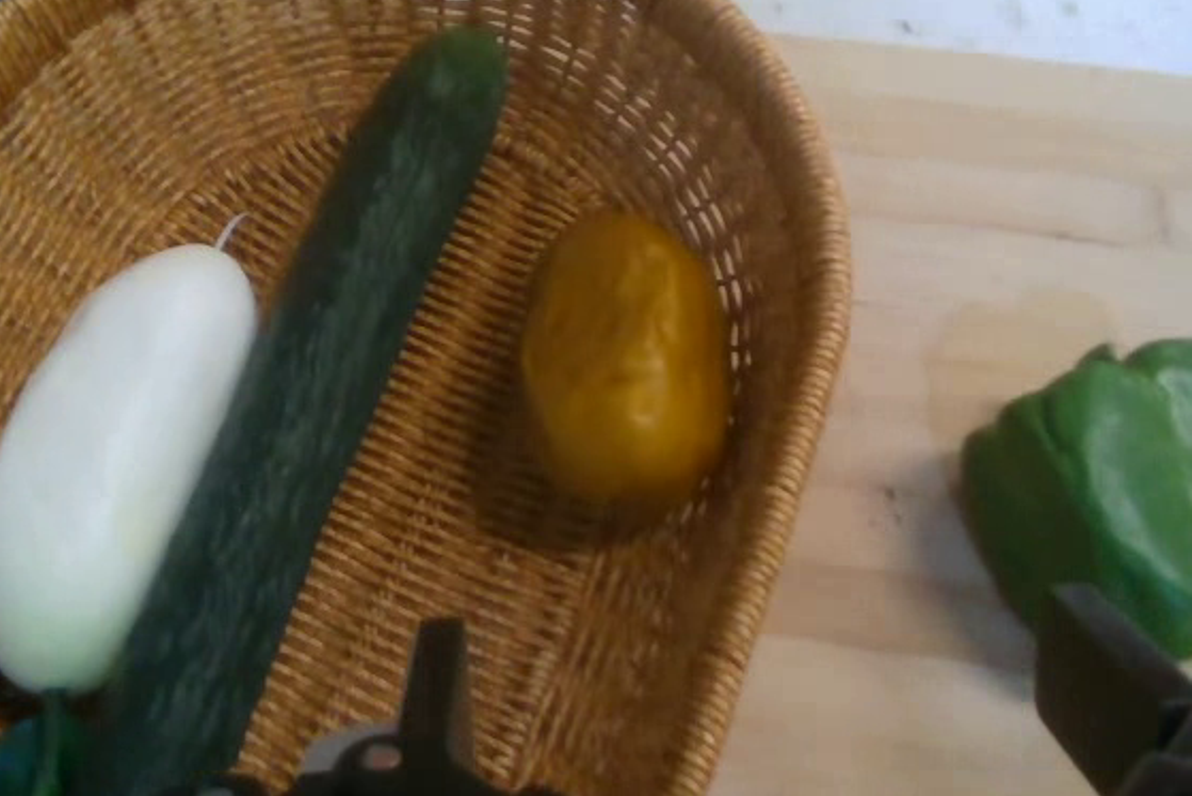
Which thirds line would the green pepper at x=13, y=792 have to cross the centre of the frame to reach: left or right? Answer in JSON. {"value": "right"}
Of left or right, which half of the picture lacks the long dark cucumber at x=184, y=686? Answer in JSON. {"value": "right"}
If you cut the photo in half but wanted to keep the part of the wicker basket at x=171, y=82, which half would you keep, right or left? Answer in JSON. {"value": "left"}
